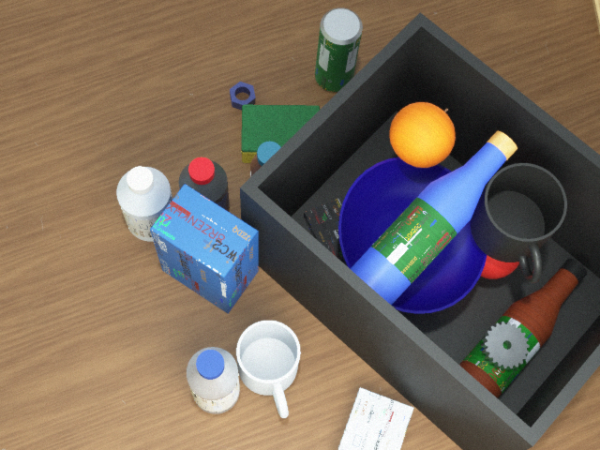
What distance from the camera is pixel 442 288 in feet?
3.85

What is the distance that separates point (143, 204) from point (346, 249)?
0.24 metres

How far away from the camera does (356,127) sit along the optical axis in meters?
1.22

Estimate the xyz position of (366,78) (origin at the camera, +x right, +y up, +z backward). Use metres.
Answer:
(0.074, 0.164, -1.105)

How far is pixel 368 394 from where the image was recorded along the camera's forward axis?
118.1 centimetres

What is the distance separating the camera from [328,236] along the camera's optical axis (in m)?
1.25

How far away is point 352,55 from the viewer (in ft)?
4.12

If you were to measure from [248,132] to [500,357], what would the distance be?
1.391ft

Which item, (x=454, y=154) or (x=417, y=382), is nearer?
(x=417, y=382)

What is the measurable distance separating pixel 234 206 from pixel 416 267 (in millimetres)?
309

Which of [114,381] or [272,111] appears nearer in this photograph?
[114,381]

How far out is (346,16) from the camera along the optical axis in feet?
4.03

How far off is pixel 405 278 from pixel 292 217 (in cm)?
25.5

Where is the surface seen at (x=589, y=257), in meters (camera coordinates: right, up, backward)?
(0.365, -0.041, -1.244)

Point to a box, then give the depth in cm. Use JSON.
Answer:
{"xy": [206, 247], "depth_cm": 109.4}

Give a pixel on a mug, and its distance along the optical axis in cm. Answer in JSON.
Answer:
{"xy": [268, 360], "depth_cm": 121.1}

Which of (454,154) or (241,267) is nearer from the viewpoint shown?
(241,267)

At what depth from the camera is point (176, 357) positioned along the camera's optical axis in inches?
47.70

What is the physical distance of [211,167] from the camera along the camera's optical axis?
1.16 metres
